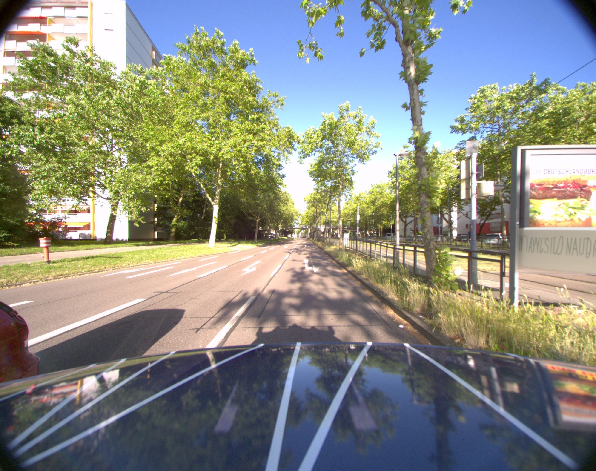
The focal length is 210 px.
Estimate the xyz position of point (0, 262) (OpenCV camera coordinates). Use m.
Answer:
(-15.34, 1.25, 10.76)

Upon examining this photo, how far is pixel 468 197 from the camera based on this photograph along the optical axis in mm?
5677

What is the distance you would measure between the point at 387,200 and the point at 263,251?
2746 centimetres

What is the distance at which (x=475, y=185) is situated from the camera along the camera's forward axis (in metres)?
5.42

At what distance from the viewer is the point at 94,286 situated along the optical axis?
7672mm

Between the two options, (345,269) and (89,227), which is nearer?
(345,269)

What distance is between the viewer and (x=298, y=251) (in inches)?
876

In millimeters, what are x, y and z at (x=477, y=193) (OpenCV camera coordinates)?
(4615, -1138, 5422)

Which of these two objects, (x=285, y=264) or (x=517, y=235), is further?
(x=285, y=264)

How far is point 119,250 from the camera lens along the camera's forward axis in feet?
55.5

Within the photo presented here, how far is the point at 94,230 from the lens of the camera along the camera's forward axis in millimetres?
34140

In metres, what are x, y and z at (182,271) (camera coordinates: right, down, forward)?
(-5.91, 1.72, 10.63)

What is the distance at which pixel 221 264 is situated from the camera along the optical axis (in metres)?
13.1

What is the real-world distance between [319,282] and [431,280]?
154 inches

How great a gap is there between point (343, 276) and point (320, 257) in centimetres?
681

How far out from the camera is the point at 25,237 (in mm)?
14753

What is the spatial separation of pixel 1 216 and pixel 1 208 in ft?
1.64

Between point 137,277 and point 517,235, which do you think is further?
point 137,277

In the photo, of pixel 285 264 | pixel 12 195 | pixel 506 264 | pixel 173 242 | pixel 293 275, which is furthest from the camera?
pixel 173 242

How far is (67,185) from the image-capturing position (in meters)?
14.2

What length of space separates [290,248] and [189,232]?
20221mm

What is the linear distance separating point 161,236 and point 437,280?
50.1 m

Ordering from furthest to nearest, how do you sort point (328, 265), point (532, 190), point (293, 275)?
point (328, 265) > point (293, 275) > point (532, 190)
